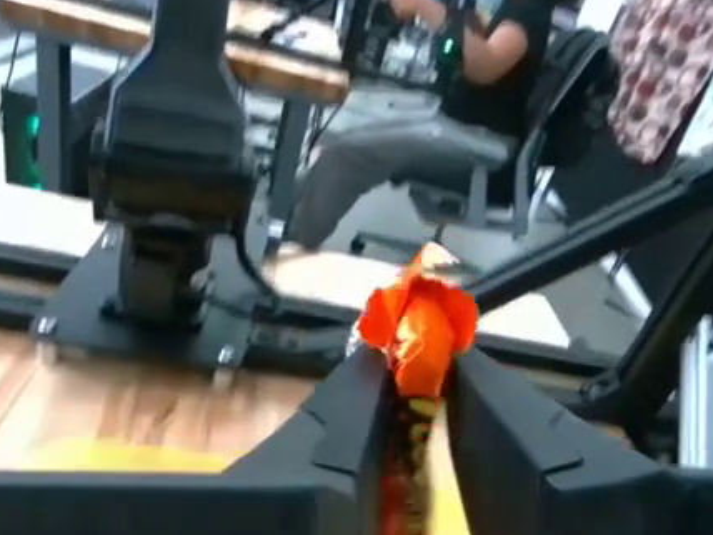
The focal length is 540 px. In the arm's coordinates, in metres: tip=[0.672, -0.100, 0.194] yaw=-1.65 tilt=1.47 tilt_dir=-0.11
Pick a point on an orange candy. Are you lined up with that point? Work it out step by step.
Orange candy: pixel (415, 324)
Spot straight below the gripper: (421, 368)
Offset right in the image ≈ -0.007 m
Offset up in the image ≈ -0.013 m, after correcting for the viewing angle (in raw pixels, the point is above the landing spot)
Image right, in the arm's axes = (cos(yaw), sin(yaw)) = (cos(-1.65), sin(-1.65)) = (-0.079, -0.997)
Image up, in the arm's axes = (-sin(yaw), cos(yaw)) = (0.997, -0.079)
Move = offset right × image right + offset up × image up = -0.007 × (-0.079, -0.997) + (-0.013) × (0.997, -0.079) = (-0.012, 0.008) m
Target = tip + move = (0.672, -0.100) + (-0.012, 0.008) = (0.660, -0.092) m
Length of the move = √((-0.012)² + 0.008²) = 0.014 m
Lined up (within 0.02 m)? 0.014 < 0.02, so yes
